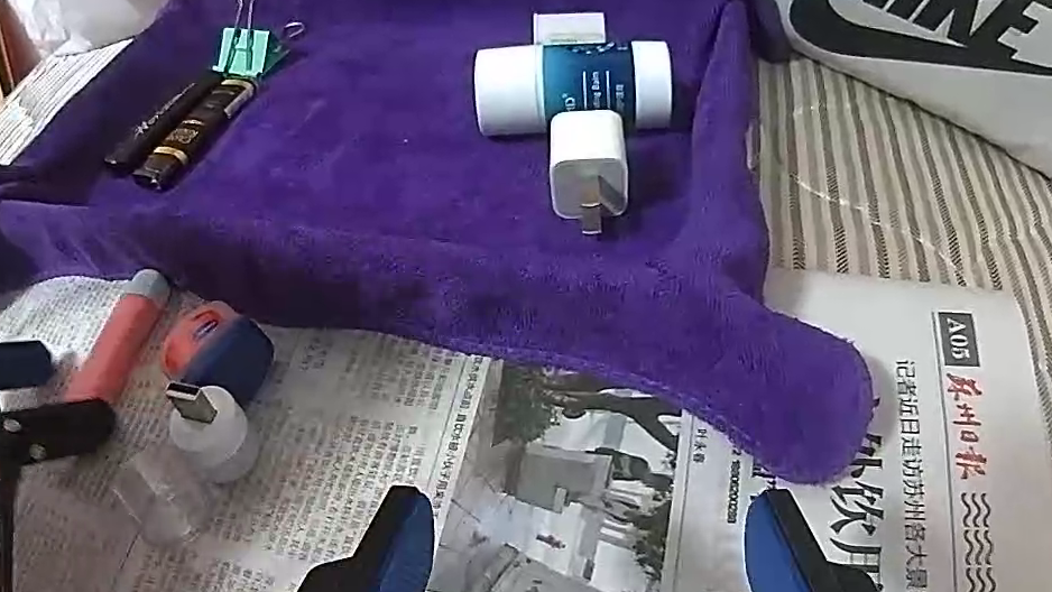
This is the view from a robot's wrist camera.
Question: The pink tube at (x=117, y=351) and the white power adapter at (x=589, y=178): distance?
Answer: Approximately 18.1 cm.

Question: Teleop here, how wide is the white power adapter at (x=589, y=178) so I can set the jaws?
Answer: Approximately 2.6 cm.

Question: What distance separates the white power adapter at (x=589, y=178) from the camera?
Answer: Approximately 22.7 cm.

